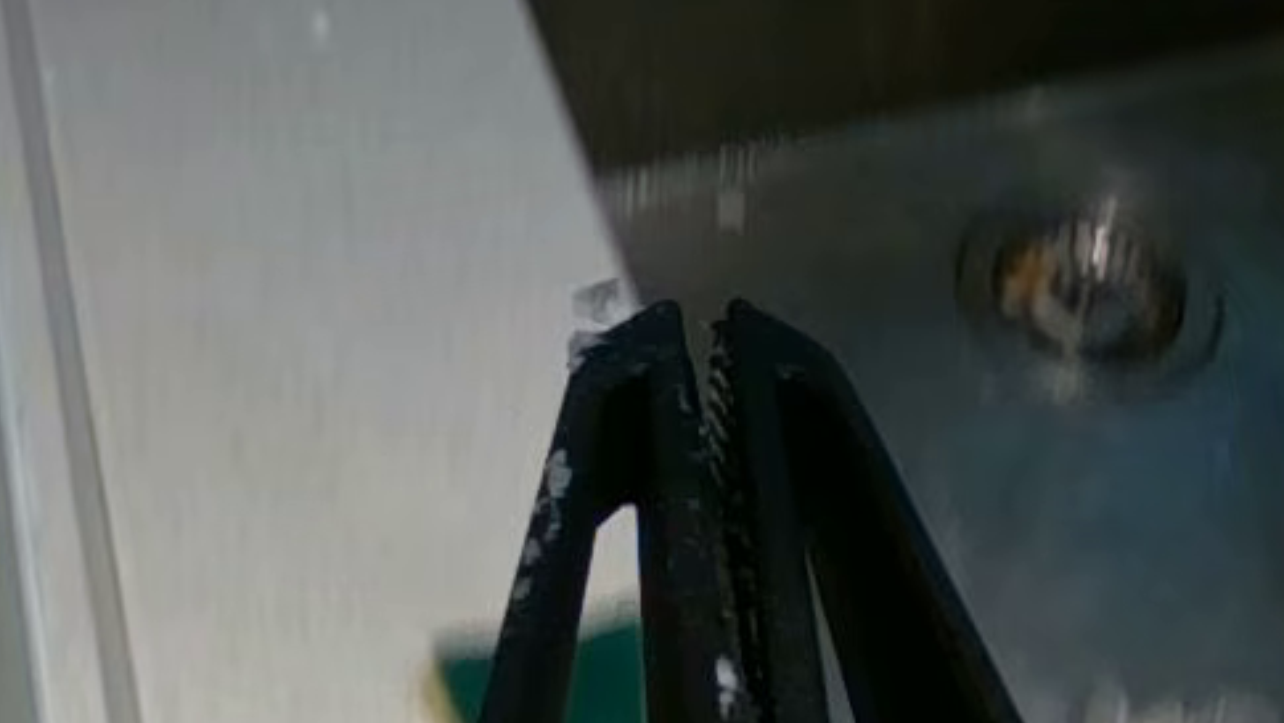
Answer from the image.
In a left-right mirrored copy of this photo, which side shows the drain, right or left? left
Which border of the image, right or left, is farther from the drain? left
